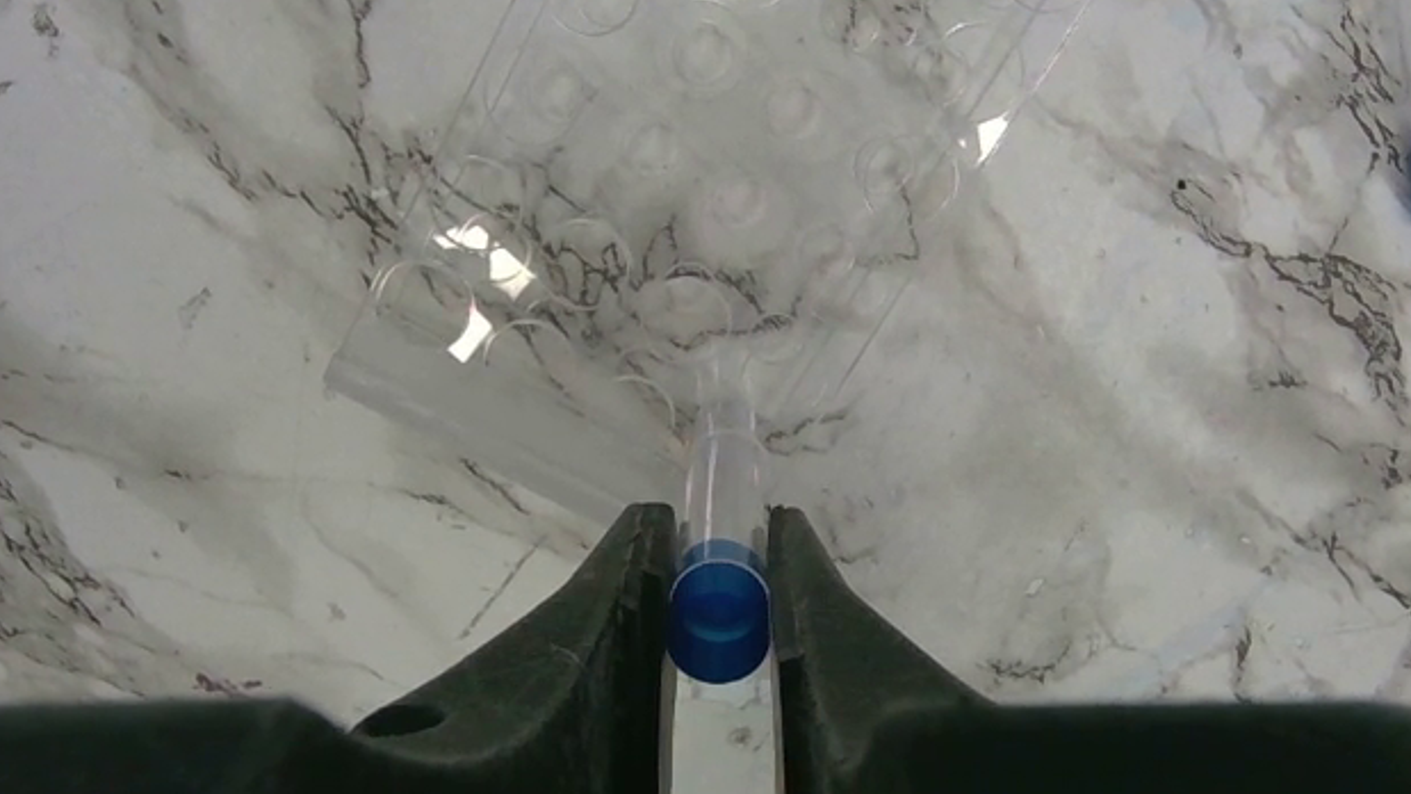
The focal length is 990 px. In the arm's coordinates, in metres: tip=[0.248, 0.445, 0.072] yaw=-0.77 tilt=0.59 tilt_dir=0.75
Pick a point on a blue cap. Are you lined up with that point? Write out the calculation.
Blue cap: at (721, 633)
Going straight down, the gripper lands at: (723, 526)
Error right in the picture: about 0.001 m
Error up in the picture: about -0.002 m
Picture right, in the arm's axes = (cos(yaw), sin(yaw)) = (cos(-0.77), sin(-0.77)) = (0.718, -0.696)
Picture up, in the arm's axes = (-sin(yaw), cos(yaw)) = (0.696, 0.718)
Move = error right * picture right + error up * picture up = 0.001 * (0.718, -0.696) + (-0.002) * (0.696, 0.718) = (-0.001, -0.002) m
Goal = tip + move = (0.248, 0.445) + (-0.001, -0.002) = (0.247, 0.443) m
Length of the move = sqrt((-0.001)^2 + (-0.002)^2) = 0.002 m
Lined up (within 0.02 m)? 0.002 < 0.02, so yes
